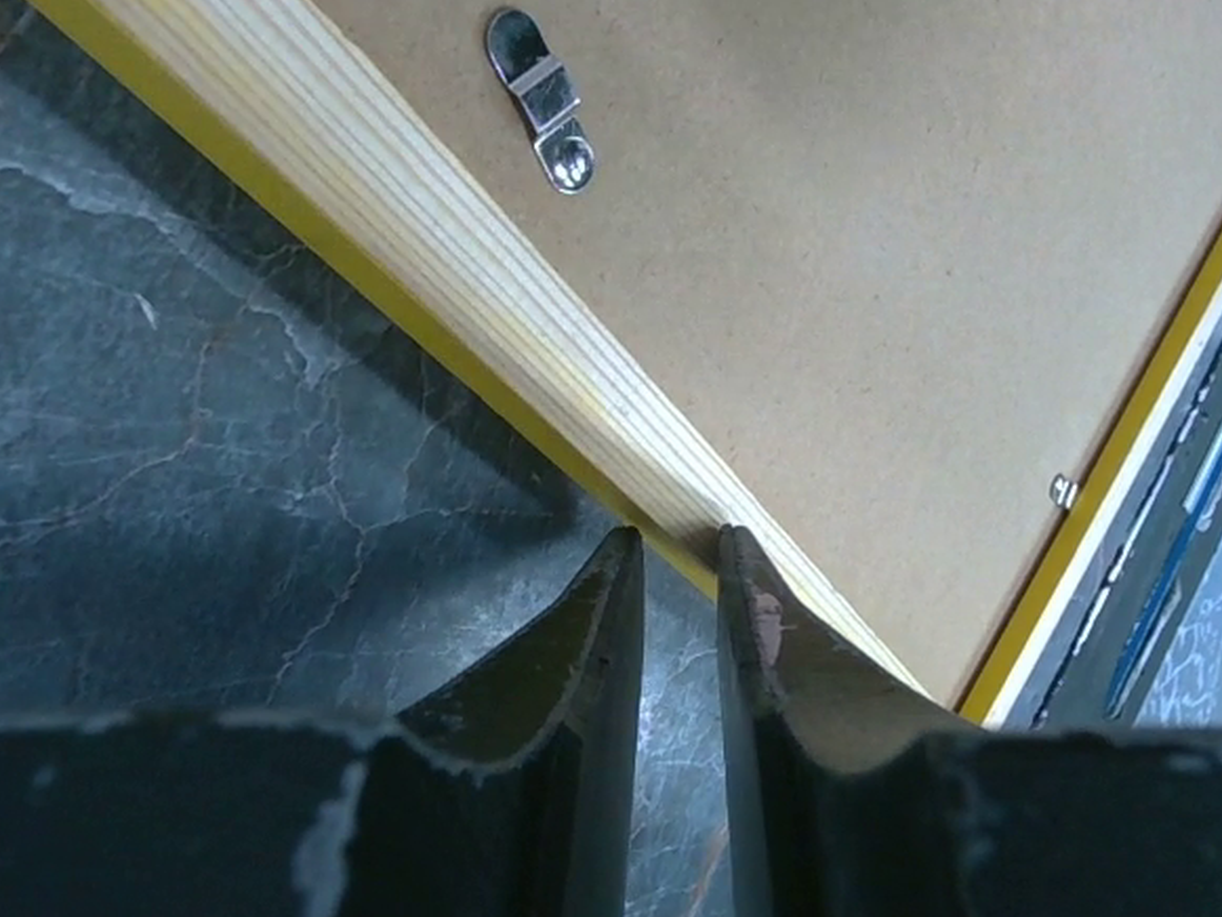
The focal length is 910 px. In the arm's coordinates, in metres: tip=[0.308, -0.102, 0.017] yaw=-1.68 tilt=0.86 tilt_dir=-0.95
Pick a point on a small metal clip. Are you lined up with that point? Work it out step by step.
Small metal clip: pixel (533, 74)
Going straight down, the gripper lands at: (624, 520)
Offset right in the picture: about -0.022 m
Offset up in the picture: about 0.072 m
Picture right, in the arm's axes = (cos(yaw), sin(yaw)) = (cos(-1.68), sin(-1.68)) = (-0.109, -0.994)
Picture up, in the arm's axes = (-sin(yaw), cos(yaw)) = (0.994, -0.109)
Move = offset right * picture right + offset up * picture up = -0.022 * (-0.109, -0.994) + 0.072 * (0.994, -0.109) = (0.074, 0.014) m
Goal = tip + move = (0.308, -0.102) + (0.074, 0.014) = (0.382, -0.088) m
Length of the move = sqrt(0.074^2 + 0.014^2) = 0.075 m
Lined up (within 0.02 m)? 0.075 >= 0.02, so no
